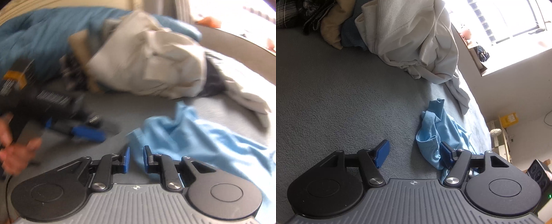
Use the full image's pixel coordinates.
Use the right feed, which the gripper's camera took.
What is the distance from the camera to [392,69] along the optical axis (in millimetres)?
232

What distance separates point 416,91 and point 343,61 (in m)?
0.161

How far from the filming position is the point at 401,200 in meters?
0.048

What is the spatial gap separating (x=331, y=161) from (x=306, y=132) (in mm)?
40

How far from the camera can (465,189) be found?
5.3cm

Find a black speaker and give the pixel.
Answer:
(539, 174)

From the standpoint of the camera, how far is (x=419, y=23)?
7.00 inches

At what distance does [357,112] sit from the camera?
14.2 centimetres

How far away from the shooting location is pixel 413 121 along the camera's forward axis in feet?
0.730

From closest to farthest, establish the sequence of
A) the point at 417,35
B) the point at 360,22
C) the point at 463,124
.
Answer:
1. the point at 360,22
2. the point at 417,35
3. the point at 463,124

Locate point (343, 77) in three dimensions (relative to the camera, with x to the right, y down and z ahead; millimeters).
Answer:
(-88, -44, 140)

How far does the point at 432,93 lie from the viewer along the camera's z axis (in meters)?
0.323

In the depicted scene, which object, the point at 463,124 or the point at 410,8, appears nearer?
the point at 410,8

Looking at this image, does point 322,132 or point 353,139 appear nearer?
point 322,132

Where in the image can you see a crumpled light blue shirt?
(437, 130)

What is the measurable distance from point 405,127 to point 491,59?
1.960 meters

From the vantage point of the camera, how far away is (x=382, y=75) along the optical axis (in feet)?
0.664

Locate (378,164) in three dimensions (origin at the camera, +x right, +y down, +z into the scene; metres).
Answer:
(-0.030, 0.042, 0.098)

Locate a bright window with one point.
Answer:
(508,26)

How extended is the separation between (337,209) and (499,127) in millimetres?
2036
